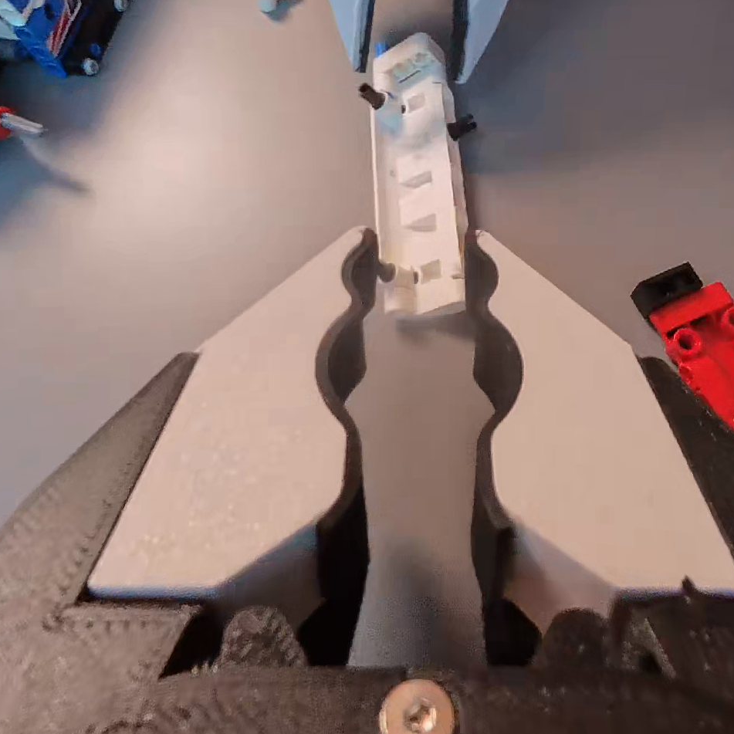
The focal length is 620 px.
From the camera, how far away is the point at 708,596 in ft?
0.209

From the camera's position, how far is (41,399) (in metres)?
0.191

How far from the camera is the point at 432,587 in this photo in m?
0.162

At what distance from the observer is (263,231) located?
0.199m

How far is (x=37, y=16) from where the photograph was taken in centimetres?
20.8

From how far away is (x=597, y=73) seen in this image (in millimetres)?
202

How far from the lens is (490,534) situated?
0.075 m

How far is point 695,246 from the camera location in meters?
0.179

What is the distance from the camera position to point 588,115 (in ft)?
0.647
